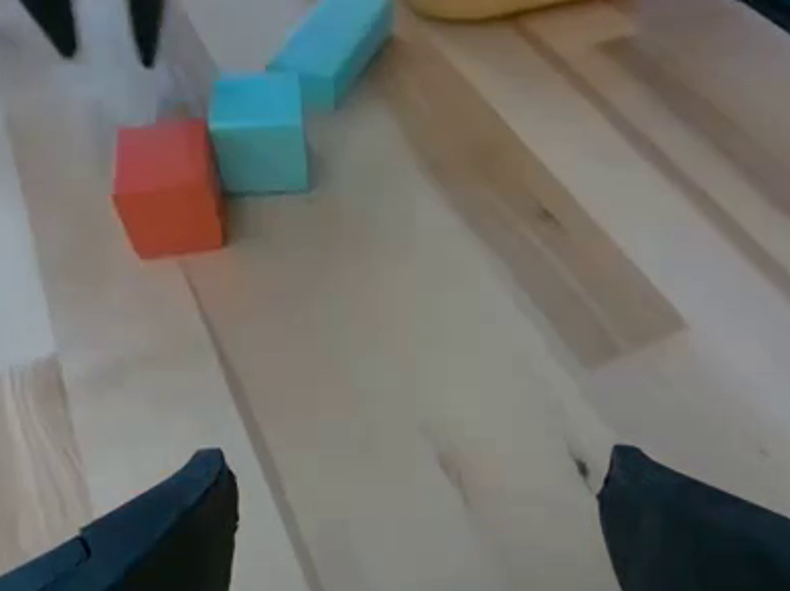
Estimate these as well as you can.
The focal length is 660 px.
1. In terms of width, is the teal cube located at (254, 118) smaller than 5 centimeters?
Yes
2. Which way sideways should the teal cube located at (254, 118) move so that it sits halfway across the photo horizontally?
right
